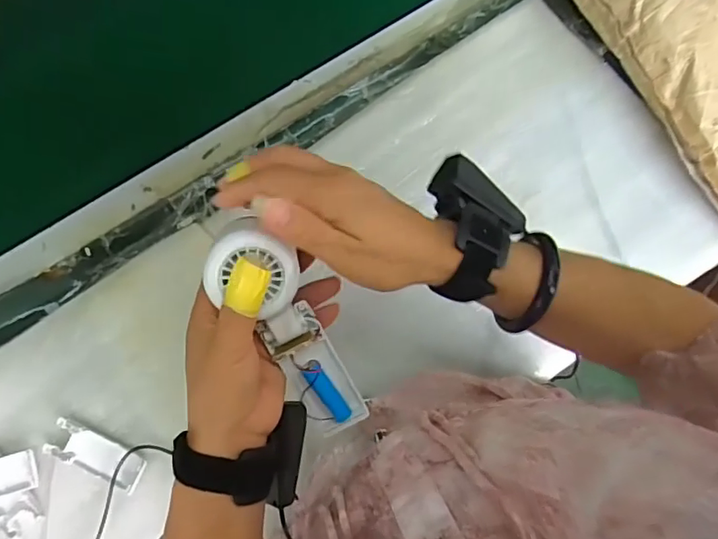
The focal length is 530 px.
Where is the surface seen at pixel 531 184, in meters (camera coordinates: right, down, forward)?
(0.197, -0.097, 0.602)

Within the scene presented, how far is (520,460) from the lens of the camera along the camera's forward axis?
0.898 feet

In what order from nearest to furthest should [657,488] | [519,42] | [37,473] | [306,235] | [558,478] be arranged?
[657,488] < [558,478] < [306,235] < [37,473] < [519,42]

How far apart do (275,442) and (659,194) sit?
500 millimetres

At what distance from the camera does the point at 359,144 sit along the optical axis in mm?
613

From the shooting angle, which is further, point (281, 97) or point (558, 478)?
point (281, 97)

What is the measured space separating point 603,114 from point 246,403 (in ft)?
1.702

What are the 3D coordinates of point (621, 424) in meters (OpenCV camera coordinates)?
(0.127, 0.075, 0.254)

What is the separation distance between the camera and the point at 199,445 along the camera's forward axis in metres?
0.313

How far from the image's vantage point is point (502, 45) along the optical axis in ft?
2.066

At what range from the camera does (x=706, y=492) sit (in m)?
0.212

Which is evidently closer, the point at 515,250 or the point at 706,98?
the point at 515,250

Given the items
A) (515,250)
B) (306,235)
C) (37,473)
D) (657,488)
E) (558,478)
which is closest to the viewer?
(657,488)

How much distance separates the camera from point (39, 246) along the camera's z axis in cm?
59.5

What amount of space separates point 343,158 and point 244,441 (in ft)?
1.236

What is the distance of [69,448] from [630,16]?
75.7 centimetres

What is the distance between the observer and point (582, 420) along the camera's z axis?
0.888ft

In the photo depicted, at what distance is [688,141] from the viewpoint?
577 millimetres

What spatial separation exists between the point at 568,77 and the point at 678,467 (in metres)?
0.512

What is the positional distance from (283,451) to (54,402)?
0.331 meters

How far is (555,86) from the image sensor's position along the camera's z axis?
2.019ft

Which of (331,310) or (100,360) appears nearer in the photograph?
(331,310)

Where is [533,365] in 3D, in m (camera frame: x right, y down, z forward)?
(0.190, 0.105, 0.574)
